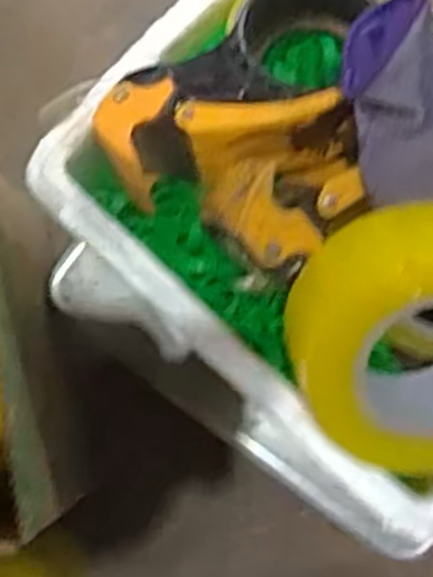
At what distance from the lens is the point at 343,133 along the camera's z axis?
446 millimetres

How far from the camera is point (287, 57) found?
489mm

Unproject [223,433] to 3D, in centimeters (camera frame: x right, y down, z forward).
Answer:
(0.5, 10.2, 59.8)

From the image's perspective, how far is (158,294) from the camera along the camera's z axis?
444 millimetres

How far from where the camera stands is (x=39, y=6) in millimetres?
723

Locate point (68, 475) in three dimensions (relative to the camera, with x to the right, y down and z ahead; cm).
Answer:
(-10.7, 13.4, 60.6)

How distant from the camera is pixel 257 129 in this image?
42.0 cm

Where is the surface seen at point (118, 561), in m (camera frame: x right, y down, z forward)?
(-0.078, 0.215, 0.670)

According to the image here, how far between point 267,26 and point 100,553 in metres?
0.429

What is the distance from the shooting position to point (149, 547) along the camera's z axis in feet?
2.222

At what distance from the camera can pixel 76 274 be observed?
1.977ft

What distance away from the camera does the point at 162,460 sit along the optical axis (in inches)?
27.22

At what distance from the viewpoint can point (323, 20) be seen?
471 mm

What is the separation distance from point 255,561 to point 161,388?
0.614ft

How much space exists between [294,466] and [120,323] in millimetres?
160
